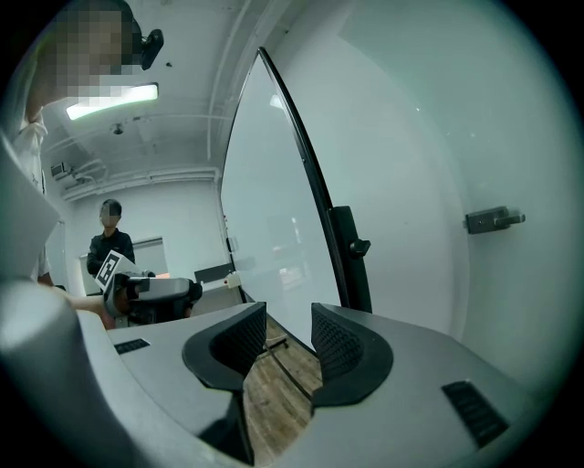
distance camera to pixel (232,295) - 2430 millimeters
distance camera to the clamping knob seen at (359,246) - 158 millimeters
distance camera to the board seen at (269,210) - 349 millimeters
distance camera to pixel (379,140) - 463 millimeters
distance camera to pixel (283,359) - 1127 millimeters
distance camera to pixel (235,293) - 2474 millimeters
